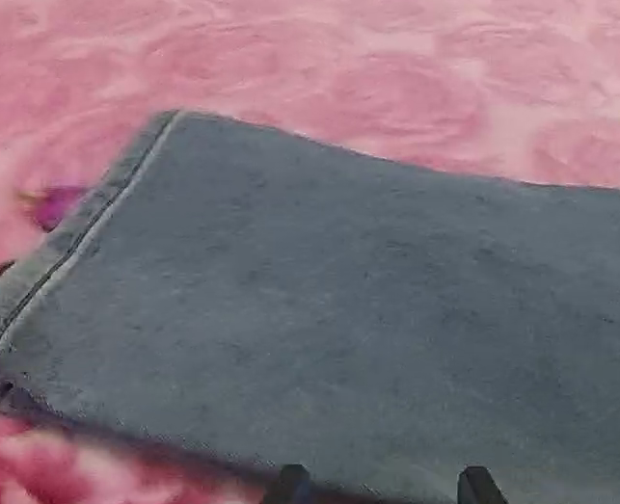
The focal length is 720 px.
lens-to-point (88, 191) distance (millimeters): 279
which nearer point (258, 343) or point (422, 80): point (258, 343)
range to point (570, 427) (millimeters): 198
